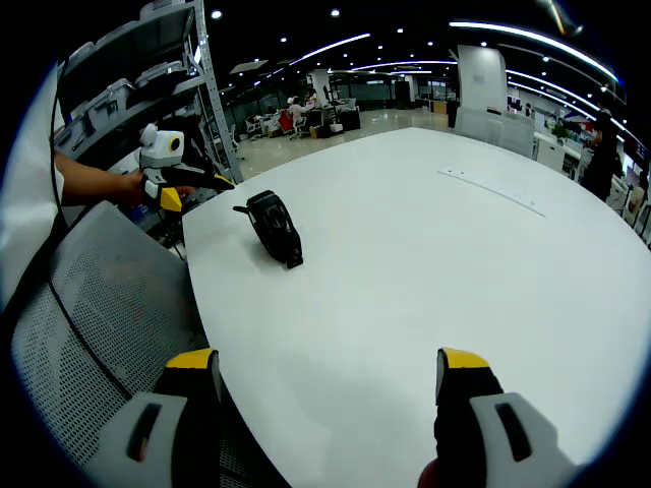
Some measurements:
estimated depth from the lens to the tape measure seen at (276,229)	269 millimetres.
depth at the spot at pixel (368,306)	222 millimetres.
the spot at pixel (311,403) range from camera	152 millimetres.
